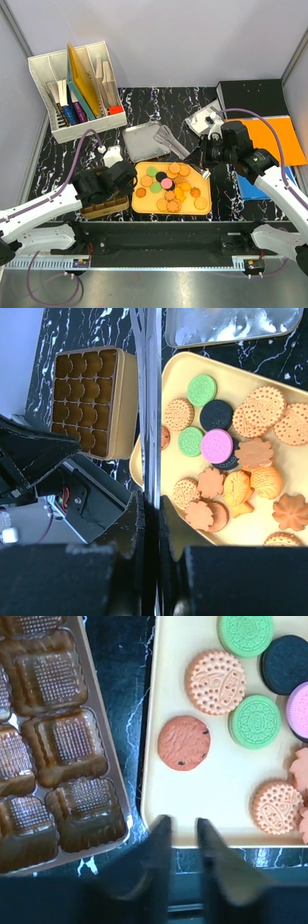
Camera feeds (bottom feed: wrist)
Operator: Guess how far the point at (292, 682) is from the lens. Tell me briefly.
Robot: Along the camera's viewing axis, the point at (292, 682) is 10.4 in out.
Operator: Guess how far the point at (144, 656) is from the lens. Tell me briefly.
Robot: Along the camera's viewing axis, the point at (144, 656) is 10.2 in out.
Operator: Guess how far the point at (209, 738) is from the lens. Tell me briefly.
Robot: Along the camera's viewing axis, the point at (209, 738) is 10.6 in out.
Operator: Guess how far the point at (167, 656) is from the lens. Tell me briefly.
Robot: Along the camera's viewing axis, the point at (167, 656) is 10.1 in out.
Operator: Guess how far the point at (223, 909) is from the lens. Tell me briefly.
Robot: Along the camera's viewing axis, the point at (223, 909) is 2.1 in out.
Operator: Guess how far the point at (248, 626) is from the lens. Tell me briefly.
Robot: Along the camera's viewing axis, the point at (248, 626) is 10.1 in out.
